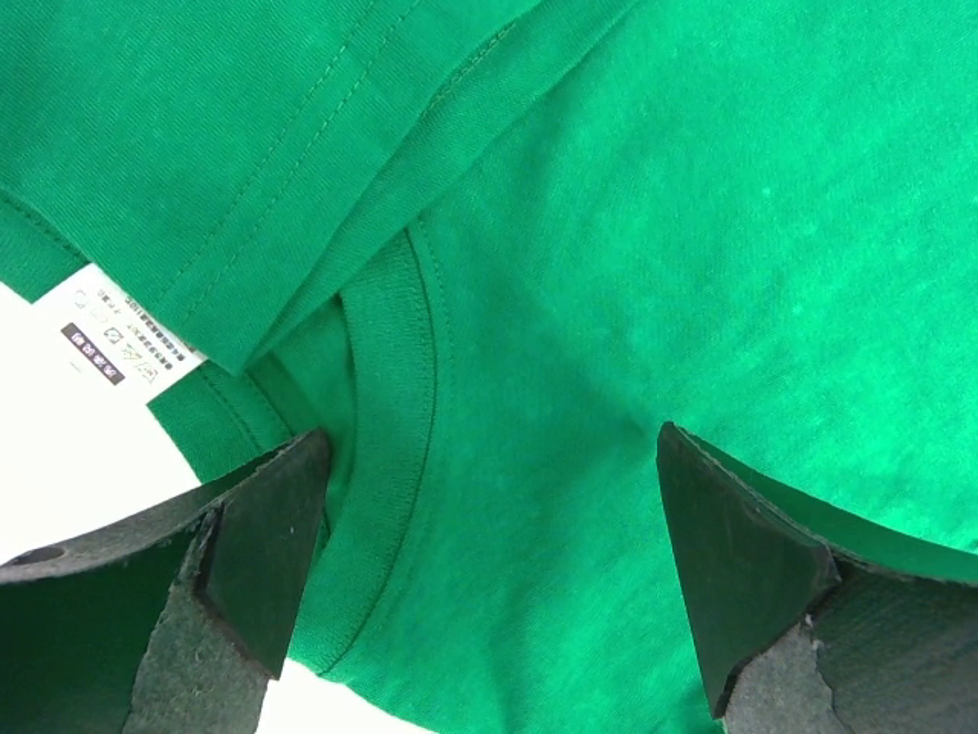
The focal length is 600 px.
the white care label at (110, 340) left/right of gripper:
Left
approach-axis distance from fingertips to the white care label at (110, 340):
14 millimeters
